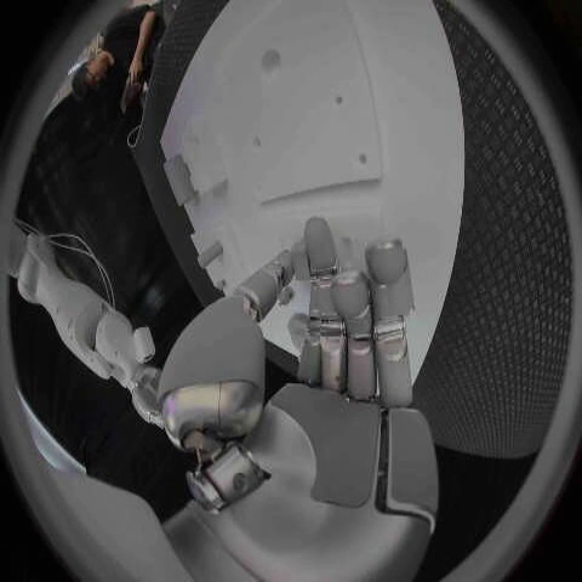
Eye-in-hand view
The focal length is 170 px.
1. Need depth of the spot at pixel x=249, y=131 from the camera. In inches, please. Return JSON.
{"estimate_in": 4}
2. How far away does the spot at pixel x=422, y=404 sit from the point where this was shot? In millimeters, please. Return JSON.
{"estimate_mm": 166}
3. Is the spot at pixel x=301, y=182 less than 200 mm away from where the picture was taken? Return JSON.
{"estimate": true}
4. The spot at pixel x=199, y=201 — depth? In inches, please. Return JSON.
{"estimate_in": 9}
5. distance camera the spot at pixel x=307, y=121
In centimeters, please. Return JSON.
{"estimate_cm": 8}
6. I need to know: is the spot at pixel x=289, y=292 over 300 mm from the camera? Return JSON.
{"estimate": false}
